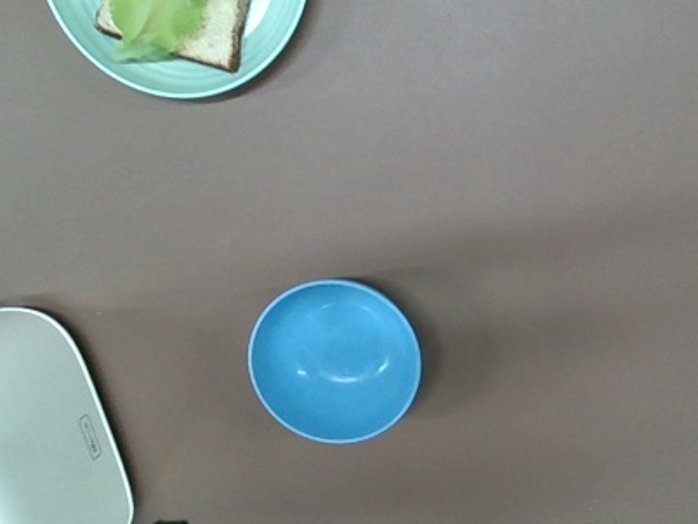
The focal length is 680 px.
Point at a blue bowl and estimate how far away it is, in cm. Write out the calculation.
Position in the image: (334, 354)
Edge pixels: (249, 360), (421, 360)
Size in pixels = 421 - 249 = 172 px
True size: about 13.7 cm
Depth = focal length * true size / size in pixels = 680 * 13.7 / 172 = 54.2 cm
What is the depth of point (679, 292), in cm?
55.6
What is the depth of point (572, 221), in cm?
54.4
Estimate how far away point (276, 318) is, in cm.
53.6
